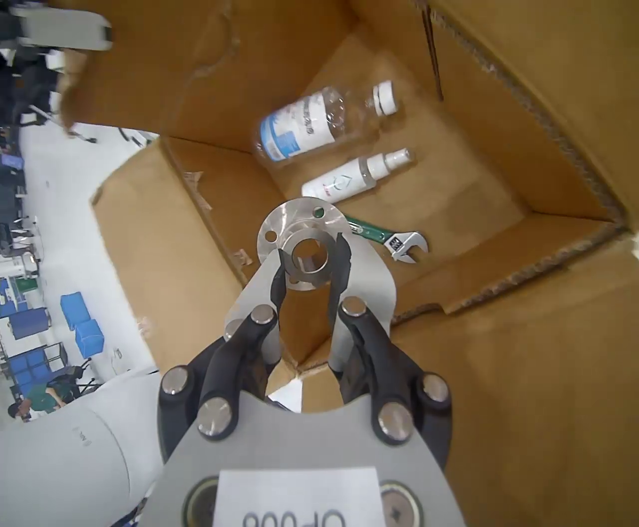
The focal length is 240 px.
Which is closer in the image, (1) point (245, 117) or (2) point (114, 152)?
(1) point (245, 117)

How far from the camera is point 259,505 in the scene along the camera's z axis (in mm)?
42

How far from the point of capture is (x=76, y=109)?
0.599 feet

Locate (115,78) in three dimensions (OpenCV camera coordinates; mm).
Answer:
(-163, -147, 185)

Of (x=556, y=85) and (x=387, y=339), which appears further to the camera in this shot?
(x=556, y=85)

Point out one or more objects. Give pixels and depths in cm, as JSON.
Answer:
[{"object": "metal flange", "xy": [291, 223], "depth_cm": 12.9}]

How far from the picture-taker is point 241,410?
5.9 centimetres

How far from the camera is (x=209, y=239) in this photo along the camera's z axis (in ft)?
0.76

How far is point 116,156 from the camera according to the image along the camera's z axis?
182.7cm

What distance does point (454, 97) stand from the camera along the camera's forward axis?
0.20 meters

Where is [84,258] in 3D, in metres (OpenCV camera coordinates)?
(-2.452, 0.047, 2.484)

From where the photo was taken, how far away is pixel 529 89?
10.9 centimetres

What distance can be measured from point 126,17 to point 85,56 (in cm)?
4.2

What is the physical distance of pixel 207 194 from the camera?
0.26 metres

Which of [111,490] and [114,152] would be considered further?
[114,152]

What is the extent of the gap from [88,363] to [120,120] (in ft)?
13.57

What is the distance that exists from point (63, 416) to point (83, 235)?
2.89 meters

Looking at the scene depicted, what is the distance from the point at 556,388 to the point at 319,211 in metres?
0.14
